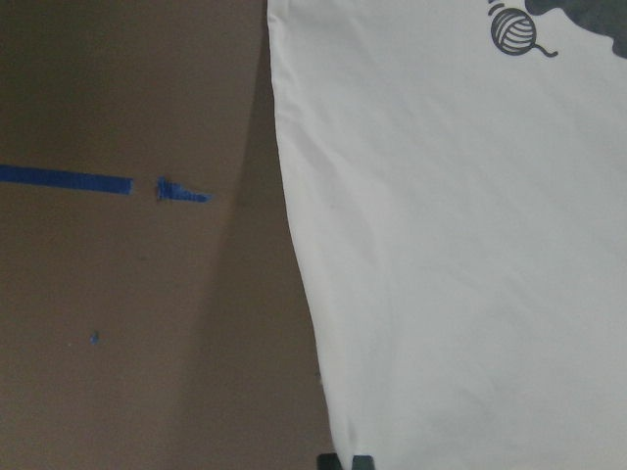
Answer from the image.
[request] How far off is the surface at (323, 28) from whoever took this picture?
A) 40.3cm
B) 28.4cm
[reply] B
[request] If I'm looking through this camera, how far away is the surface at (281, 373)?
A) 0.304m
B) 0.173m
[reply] A
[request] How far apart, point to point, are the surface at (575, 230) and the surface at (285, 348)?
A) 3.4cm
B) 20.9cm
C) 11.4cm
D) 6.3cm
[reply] B
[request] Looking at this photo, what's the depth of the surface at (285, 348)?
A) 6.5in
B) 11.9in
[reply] B
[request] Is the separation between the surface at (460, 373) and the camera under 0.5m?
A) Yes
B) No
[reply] A
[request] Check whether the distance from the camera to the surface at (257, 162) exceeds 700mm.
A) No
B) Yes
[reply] A
